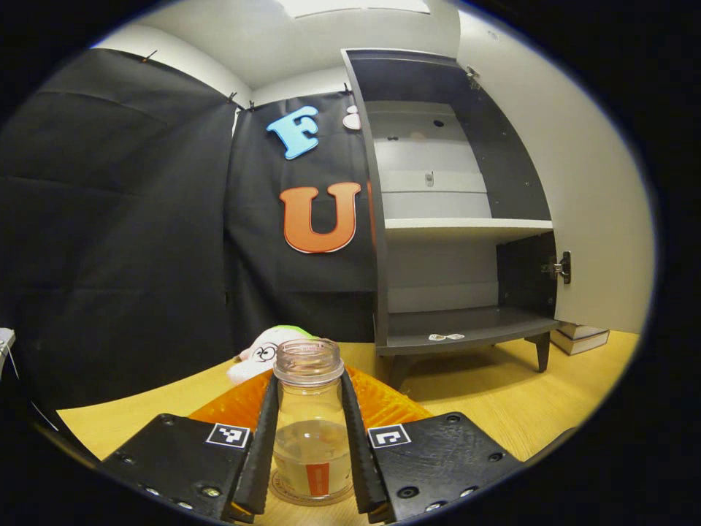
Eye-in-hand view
From the camera, how far is pixel column 475, row 388? Use a full sentence.
The picture puts pixel column 475, row 388 at a depth of 328 mm.
From the camera, how far is pixel column 486, row 228? Use a full sentence.
The picture puts pixel column 486, row 228 at a depth of 319 mm.
From the camera, how far is pixel column 355, row 183? Use a full sentence.
The picture puts pixel column 355, row 183 at a depth of 802 mm.
From the camera, how far is pixel column 305, row 261? Use a full sentence.
The picture puts pixel column 305, row 261 at a depth of 784 mm.
From the camera, how far is pixel column 398, row 205? Use a full sentence.
The picture puts pixel column 398, row 205 at a depth of 608 mm.
From the camera, how far is pixel column 268, row 215? Use a full sentence.
The picture puts pixel column 268, row 215 at a depth of 821 mm.
At what distance from the camera does pixel column 448, row 335 appear? Use a full sentence.
Along the camera's viewing axis, pixel column 448, row 335 is 323 mm out.
